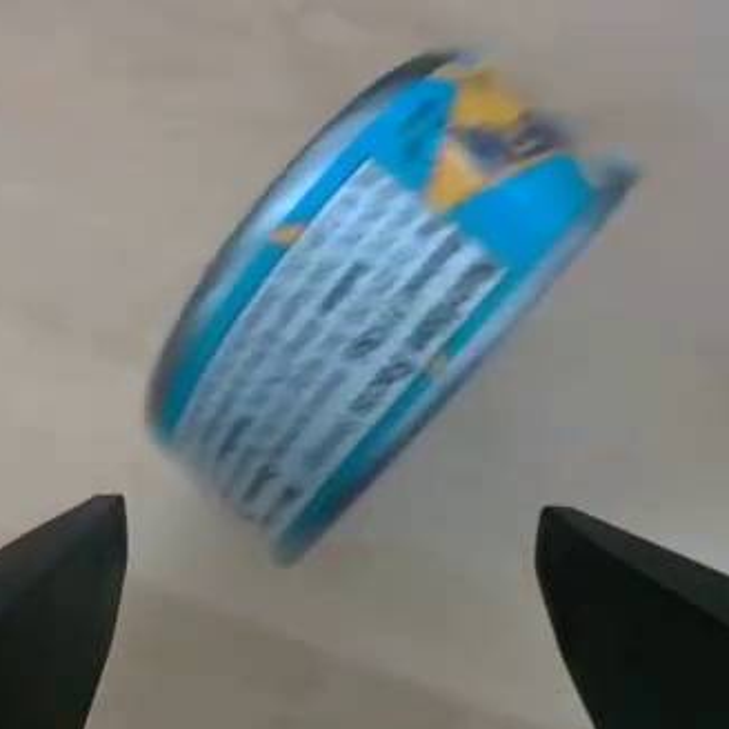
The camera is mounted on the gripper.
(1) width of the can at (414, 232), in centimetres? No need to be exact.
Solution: Something like 3 cm.
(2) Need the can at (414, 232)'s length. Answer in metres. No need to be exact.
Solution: Best guess, 0.07 m.
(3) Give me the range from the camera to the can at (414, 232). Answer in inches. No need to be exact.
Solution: 3 in from the camera.
